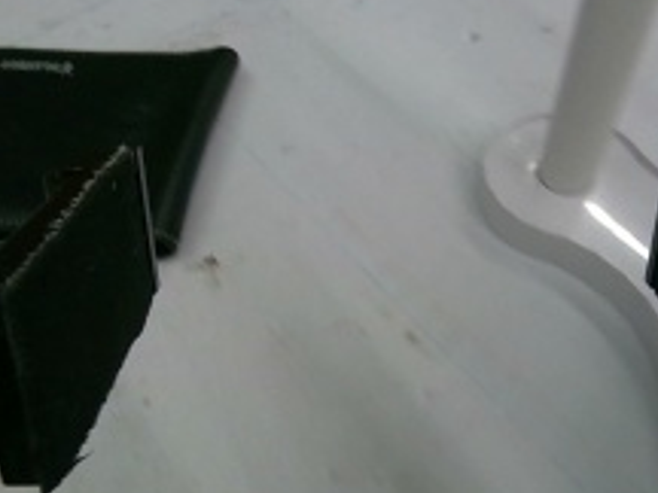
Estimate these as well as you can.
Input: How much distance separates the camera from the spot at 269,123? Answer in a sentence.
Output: The spot at 269,123 sits 10.6 in from the camera.
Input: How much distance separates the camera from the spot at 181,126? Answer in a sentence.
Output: The spot at 181,126 sits 9.9 in from the camera.
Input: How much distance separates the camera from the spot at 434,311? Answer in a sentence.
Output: The spot at 434,311 sits 8.5 in from the camera.
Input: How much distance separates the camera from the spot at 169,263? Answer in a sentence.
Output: The spot at 169,263 sits 9.3 in from the camera.
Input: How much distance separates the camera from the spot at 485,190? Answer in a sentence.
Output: The spot at 485,190 sits 9.1 in from the camera.
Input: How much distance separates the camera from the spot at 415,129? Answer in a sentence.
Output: The spot at 415,129 sits 10.3 in from the camera.
